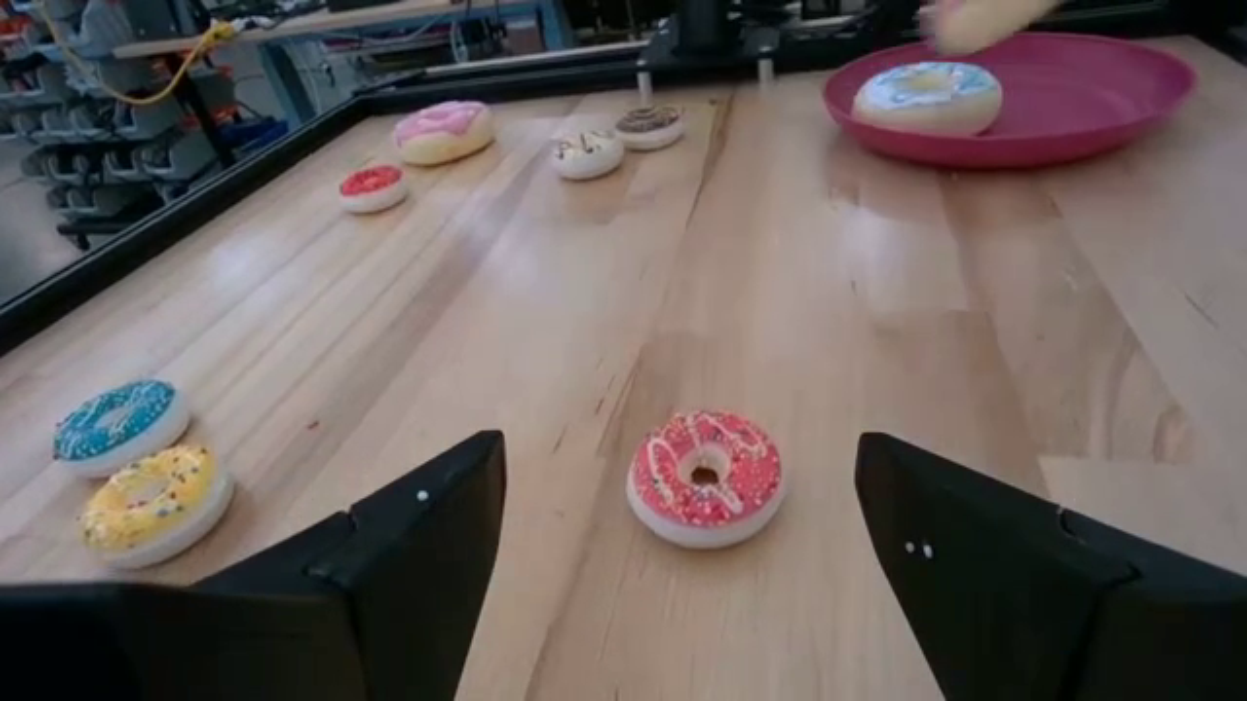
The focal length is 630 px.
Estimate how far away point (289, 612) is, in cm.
5.1
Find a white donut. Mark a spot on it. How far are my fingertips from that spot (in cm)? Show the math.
Where the fingertips would meet: pixel (687, 467), depth ≈ 11.0 cm
White donut: pixel (926, 94), depth ≈ 35.9 cm
Ahead = object depth - fingertip depth = 35.9 - 11.0 = 24.9 cm
Right of the fingertips ≈ 16.0 cm
Down from the fingertips ≈ -17.0 cm
Total distance = √(ahead² + right² + down²) = √(24.9² + 16.0² + (-17.0)²) = 34.1 cm
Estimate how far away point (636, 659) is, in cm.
16.4
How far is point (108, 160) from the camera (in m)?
2.68
